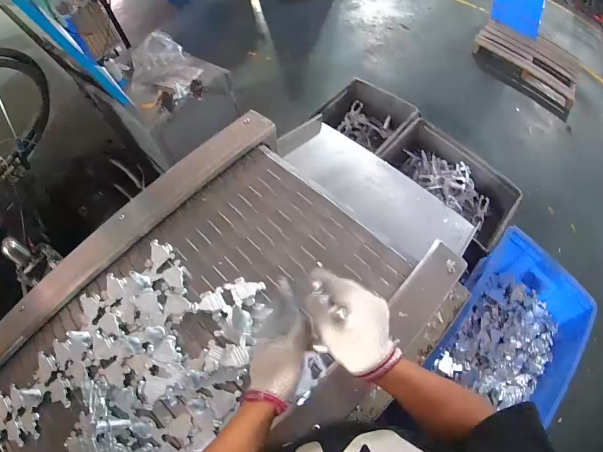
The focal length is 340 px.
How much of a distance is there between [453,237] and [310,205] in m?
0.48

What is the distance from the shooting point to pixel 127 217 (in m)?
0.74

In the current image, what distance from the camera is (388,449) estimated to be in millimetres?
314

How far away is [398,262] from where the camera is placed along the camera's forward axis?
71.4 cm

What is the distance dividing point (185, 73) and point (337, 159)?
2.414 feet

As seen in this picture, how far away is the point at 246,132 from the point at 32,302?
2.287 feet

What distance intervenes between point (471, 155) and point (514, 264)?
0.55 metres

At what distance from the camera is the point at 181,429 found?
52.5 cm

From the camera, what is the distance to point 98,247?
0.69 m

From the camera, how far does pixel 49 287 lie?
0.63 metres

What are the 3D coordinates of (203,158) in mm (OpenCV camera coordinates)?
(-242, -174, 830)

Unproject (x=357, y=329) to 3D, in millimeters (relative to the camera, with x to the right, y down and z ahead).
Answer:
(73, 126, 409)

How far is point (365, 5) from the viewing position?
3084 millimetres

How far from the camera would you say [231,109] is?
1.37 m

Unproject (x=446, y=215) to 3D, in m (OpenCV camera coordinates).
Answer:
(0.482, -0.037, 1.058)

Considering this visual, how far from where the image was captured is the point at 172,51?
1345 mm
